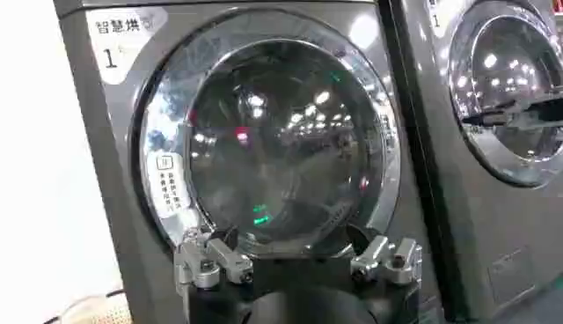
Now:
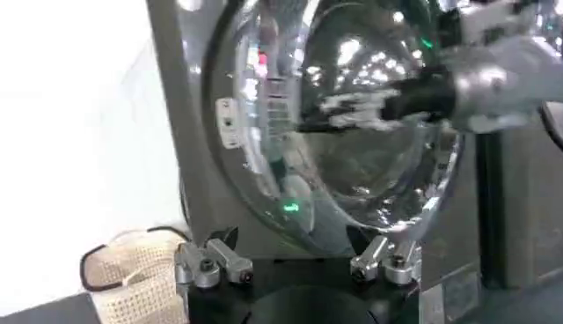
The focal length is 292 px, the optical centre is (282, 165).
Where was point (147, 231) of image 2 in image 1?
[106, 296]
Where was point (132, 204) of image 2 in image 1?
[91, 269]
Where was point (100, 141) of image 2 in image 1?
[56, 206]
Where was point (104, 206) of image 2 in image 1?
[59, 274]
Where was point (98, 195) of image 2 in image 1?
[52, 263]
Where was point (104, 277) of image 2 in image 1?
out of view
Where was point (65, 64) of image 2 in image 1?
[19, 133]
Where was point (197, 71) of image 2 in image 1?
[124, 140]
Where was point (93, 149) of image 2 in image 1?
[48, 214]
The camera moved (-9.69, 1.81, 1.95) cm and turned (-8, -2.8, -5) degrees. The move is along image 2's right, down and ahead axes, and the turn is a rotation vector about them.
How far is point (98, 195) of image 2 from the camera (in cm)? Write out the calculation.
Match in image 1: (52, 263)
Lens distortion: small
Corrected for the turn = (52, 263) rotated by (8, 2.8, 5) degrees = (75, 199)
Shift in x = 75 - 98 = -23 px
Pixels from centre = 75 - 282 = -207 px
Depth = (focal length * move right - pixels from centre * move ahead) / shift = (292 * (-9.69) - (-207) * 1.95) / (-23) = (-2829.48 - (-403.65)) / (-23) = -2425.83 / (-23) = 105.5 cm
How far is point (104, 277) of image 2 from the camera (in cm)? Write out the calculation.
Match in image 1: out of view, so can't triangulate
Estimated depth ≈ 95.4 cm
